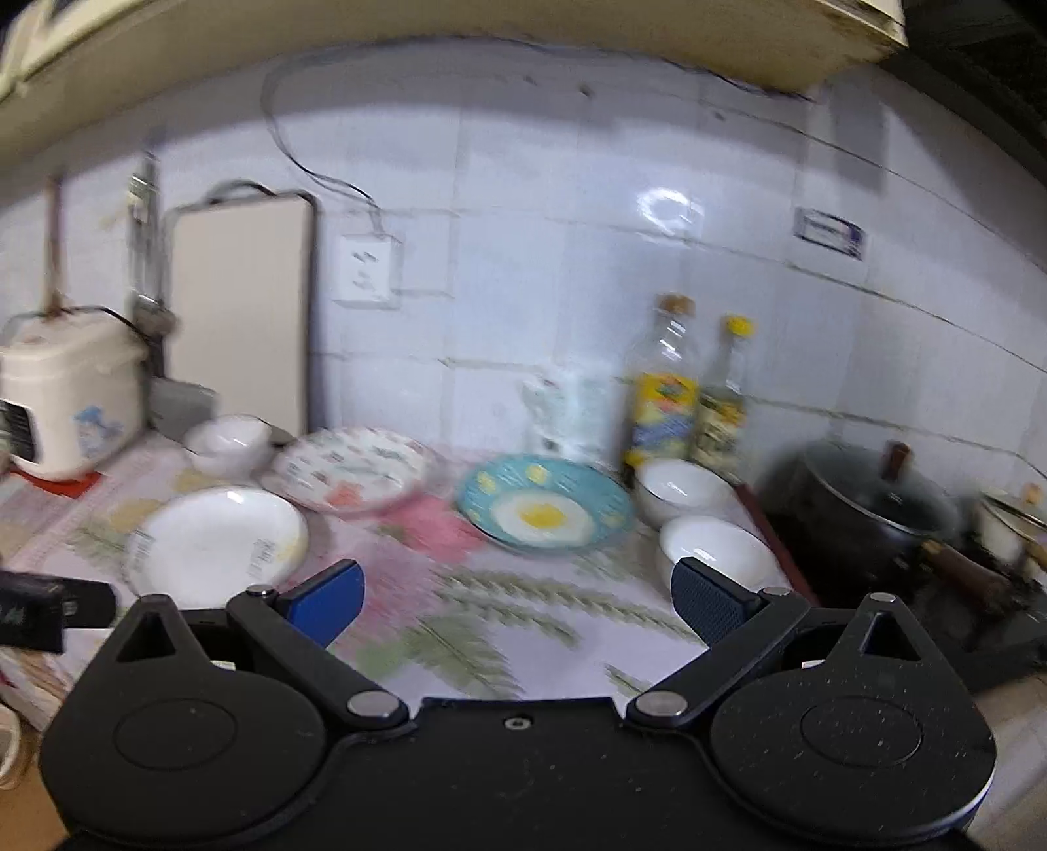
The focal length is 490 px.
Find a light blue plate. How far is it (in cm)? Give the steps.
Location: (503, 476)
Opposite edges: (458, 492), (634, 519)
Span in the image = sqrt((634 - 458)^2 + (519 - 492)^2) = 178 px
Actual span: about 20.0 cm
Distance = focal length * actual span / span in the image = 490 * 20.0 / 178 = 55.1 cm
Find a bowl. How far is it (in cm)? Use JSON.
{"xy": [714, 542], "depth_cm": 47.7}
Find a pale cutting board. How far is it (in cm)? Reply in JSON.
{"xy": [241, 258], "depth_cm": 57.3}
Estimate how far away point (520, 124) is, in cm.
51.1
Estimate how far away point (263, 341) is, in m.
0.612
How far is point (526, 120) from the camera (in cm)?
50.8
